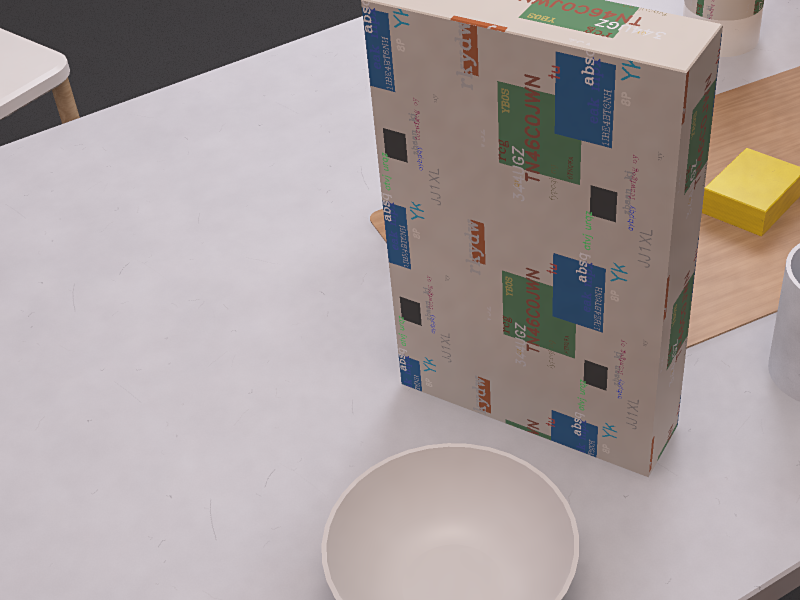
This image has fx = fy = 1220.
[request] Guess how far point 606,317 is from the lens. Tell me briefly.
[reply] The camera is 73.9 centimetres from point 606,317.
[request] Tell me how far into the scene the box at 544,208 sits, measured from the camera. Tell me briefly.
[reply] Looks like 71.1 centimetres.
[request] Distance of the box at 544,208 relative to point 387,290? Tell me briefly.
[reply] Roughly 28.2 centimetres in a straight line.
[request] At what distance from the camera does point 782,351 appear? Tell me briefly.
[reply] Somewhere near 84.2 centimetres.
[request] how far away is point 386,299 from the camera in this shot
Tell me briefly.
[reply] I'd say 96.4 centimetres.
